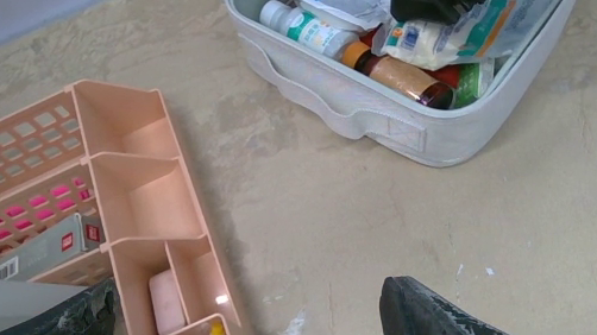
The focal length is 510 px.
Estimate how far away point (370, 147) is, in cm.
45.6
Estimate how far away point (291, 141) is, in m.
0.475
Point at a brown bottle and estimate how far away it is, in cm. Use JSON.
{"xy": [384, 69], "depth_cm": 42.7}
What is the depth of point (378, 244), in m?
0.418
